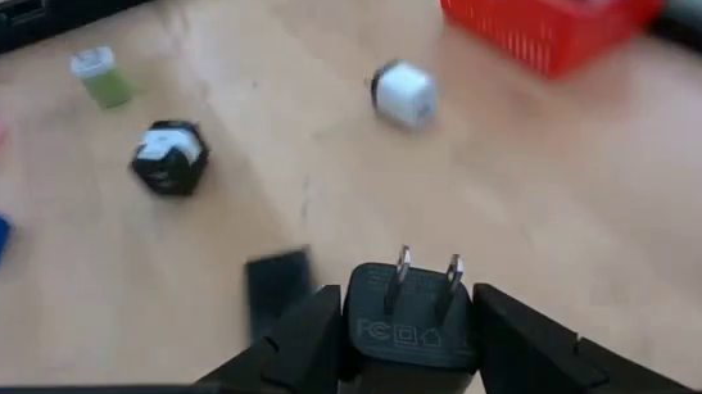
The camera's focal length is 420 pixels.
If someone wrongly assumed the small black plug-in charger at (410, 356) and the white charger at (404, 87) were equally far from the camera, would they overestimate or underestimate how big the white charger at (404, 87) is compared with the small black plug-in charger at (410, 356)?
Underestimate

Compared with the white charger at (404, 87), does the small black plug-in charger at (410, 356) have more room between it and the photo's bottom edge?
No

